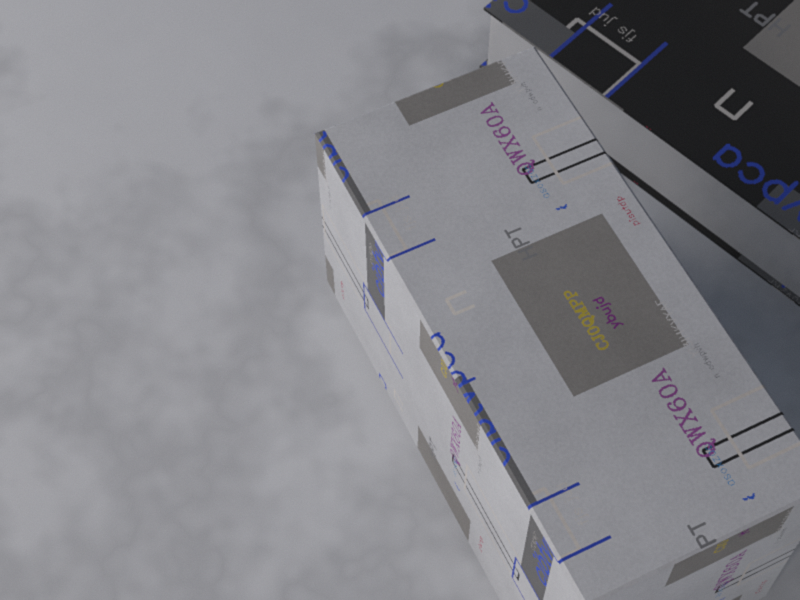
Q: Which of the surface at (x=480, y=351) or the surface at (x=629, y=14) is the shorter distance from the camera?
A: The surface at (x=480, y=351)
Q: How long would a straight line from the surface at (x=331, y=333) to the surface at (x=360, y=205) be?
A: 0.075 m
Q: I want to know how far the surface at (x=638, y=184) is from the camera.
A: 0.460 m
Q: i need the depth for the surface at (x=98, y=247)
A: 0.451 m
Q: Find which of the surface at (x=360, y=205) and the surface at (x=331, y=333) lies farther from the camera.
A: The surface at (x=331, y=333)
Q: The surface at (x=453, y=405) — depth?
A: 0.358 m
